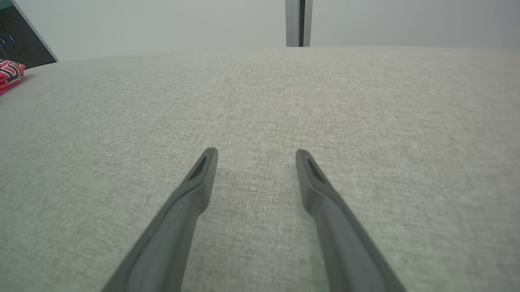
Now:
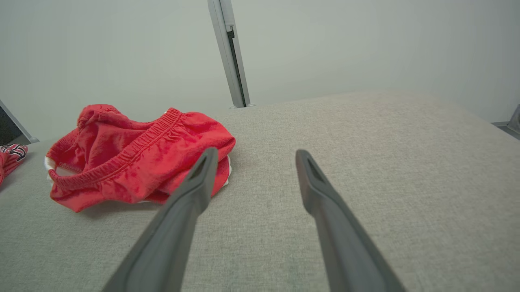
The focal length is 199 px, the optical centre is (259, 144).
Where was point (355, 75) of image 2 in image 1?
[476, 29]
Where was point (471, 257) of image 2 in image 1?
out of view
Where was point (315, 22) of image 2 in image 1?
out of view
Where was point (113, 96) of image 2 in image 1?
[140, 18]
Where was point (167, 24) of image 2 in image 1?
out of view
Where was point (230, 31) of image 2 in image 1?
out of view
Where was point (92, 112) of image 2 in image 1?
out of view
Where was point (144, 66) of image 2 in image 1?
out of view
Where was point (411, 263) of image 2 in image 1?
out of view
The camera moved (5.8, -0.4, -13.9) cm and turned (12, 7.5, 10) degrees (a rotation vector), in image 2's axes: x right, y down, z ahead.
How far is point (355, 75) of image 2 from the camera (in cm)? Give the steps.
In image 1: (476, 29)
Lens distortion: too large to triangulate
Estimated depth ≈ 64.9 cm
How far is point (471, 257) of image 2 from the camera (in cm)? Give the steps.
In image 1: out of view, so can't triangulate
Estimated depth ≈ 14.1 cm
